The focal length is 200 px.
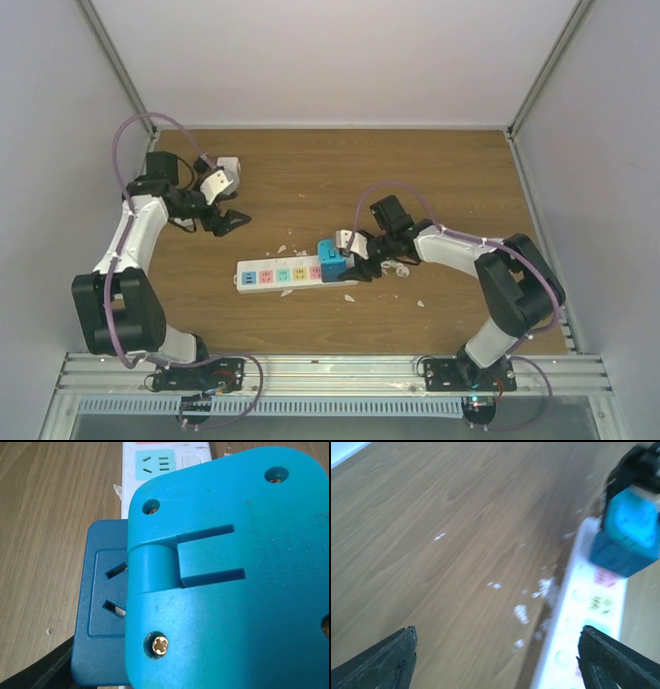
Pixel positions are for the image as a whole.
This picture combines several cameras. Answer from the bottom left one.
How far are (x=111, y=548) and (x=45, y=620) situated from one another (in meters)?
0.12

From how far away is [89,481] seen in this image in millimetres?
202

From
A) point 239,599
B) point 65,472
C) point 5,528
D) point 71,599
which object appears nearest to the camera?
point 239,599

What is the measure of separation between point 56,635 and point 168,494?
0.14 metres

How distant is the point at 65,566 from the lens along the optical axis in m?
0.17

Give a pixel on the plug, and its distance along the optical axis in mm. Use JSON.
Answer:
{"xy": [216, 571], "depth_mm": 51}

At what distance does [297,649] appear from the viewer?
40 millimetres

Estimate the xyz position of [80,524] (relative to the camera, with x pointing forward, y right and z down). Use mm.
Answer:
(184, -78, -38)

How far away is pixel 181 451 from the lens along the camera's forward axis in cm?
17.5

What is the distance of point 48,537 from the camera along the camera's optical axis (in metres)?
0.18

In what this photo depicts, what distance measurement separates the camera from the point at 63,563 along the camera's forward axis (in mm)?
170

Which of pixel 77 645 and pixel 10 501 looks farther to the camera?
pixel 10 501

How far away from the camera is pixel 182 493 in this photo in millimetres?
63

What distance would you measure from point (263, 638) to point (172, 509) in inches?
1.66

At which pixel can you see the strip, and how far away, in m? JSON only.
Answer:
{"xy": [164, 462], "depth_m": 0.170}

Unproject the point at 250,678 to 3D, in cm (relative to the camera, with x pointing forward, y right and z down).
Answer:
(4.0, 1.7, 2.3)

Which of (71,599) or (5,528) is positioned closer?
(71,599)

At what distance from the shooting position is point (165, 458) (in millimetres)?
172

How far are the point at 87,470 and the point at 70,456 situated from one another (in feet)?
0.10
